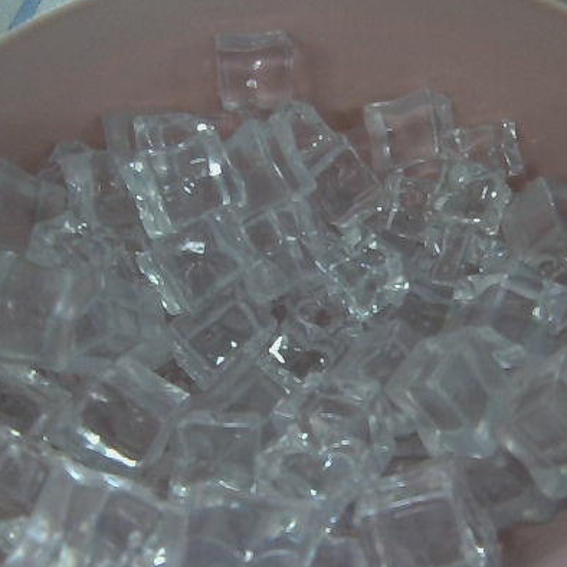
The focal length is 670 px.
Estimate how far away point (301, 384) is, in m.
0.17
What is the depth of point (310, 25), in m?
0.22
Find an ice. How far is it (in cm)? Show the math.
Location: (252, 59)
Edges: (253, 33), (257, 109)
Size in the image = sqrt((257 - 253)^2 + (109 - 33)^2) = 76 px
True size: about 2.4 cm
Distance = focal length * true size / size in the image = 670 * 2.4 / 76 = 21.2 cm
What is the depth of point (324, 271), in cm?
19.1
